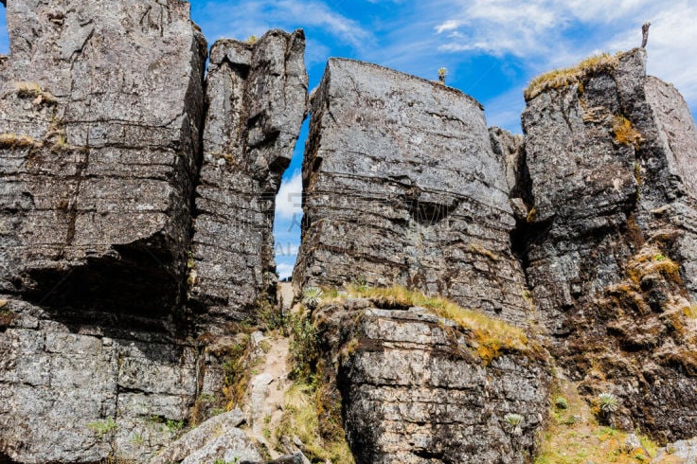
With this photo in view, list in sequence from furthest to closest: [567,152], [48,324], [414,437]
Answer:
1. [567,152]
2. [48,324]
3. [414,437]

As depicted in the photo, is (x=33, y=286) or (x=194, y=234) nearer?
(x=33, y=286)

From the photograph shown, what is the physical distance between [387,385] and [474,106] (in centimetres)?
926

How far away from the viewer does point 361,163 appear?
13.6 m

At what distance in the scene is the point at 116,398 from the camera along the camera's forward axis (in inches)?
411

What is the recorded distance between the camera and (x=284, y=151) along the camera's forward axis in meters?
13.5

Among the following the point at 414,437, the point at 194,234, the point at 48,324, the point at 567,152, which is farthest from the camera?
the point at 567,152

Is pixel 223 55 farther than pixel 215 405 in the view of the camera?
Yes

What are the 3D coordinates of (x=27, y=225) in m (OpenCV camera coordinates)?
(-5.44, -0.10, 10.57)

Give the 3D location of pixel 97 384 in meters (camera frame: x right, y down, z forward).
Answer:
(-4.15, 2.53, 10.33)

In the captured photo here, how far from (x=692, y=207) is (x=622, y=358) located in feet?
12.2

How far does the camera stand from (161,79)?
12217mm

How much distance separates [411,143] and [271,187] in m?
3.40

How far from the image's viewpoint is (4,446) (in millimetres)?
9390

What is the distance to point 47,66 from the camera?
12.0 meters

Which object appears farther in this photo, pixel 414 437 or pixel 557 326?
pixel 557 326

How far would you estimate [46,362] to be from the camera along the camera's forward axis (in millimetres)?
10131

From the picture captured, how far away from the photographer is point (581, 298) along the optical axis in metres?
13.6

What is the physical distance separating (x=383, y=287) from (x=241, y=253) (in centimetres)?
294

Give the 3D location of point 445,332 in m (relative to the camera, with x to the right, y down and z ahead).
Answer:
(1.53, 1.59, 9.91)

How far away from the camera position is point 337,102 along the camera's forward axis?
45.9 ft

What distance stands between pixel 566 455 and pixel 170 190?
8.18 metres

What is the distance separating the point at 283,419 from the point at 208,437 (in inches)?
45.6
